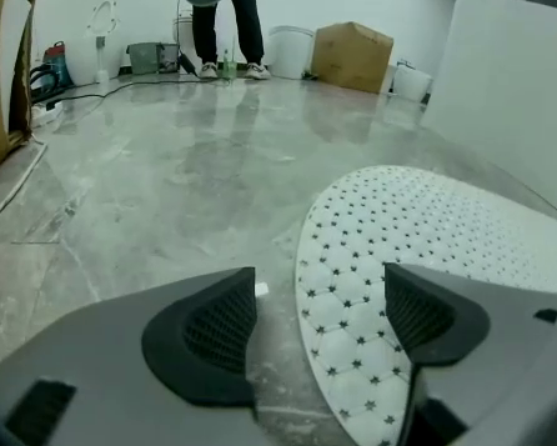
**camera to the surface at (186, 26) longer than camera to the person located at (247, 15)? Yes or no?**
Yes

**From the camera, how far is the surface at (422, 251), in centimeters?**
13.6 centimetres

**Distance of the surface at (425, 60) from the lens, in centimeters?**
179.7 centimetres

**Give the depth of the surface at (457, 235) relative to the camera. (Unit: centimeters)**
14.5 centimetres

